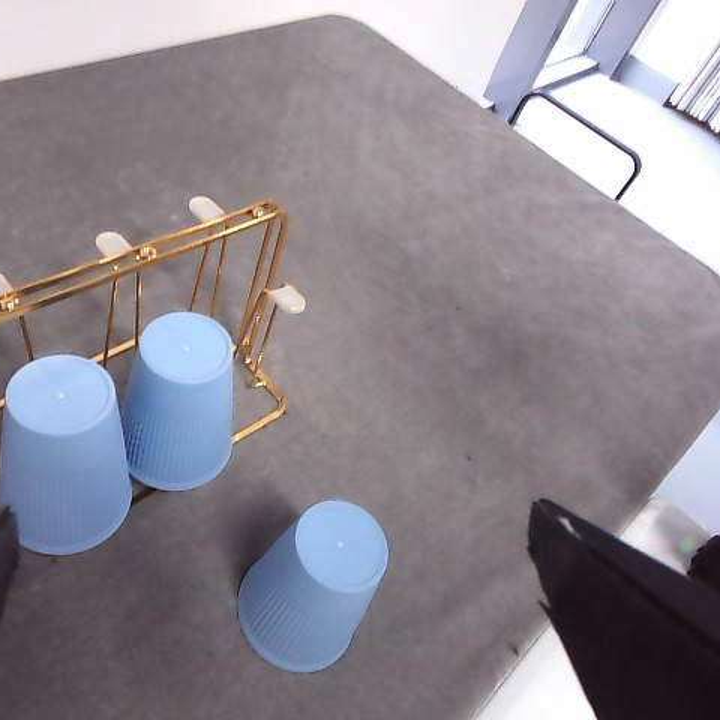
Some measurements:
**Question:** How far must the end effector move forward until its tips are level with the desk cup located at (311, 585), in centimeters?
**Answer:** About 20.4 centimeters

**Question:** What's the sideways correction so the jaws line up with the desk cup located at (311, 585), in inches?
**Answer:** 0.7 inches to the right

